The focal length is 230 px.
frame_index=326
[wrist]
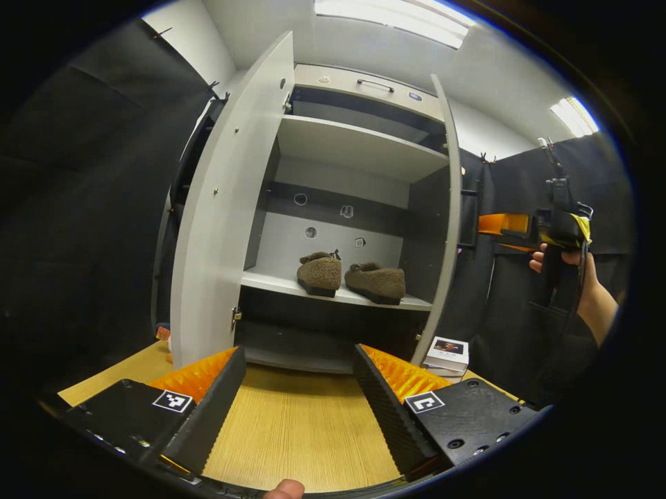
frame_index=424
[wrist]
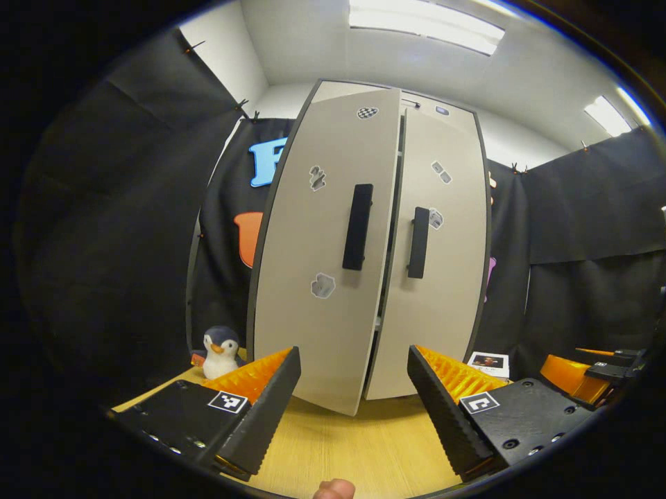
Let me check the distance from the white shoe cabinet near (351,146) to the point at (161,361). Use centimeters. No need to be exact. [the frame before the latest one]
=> Roughly 92 cm.
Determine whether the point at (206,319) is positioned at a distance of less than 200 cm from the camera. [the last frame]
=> Yes.
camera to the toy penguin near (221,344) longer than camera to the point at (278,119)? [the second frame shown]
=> No.
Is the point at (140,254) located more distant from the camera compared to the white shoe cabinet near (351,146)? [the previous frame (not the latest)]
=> Yes.
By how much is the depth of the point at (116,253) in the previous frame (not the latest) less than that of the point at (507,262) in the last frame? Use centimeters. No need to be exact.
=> 43 cm.
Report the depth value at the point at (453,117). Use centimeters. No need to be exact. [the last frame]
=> Roughly 55 cm.
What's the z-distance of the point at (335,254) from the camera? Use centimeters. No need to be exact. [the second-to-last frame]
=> Roughly 76 cm.
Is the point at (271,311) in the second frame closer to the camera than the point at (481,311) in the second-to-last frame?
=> Yes.
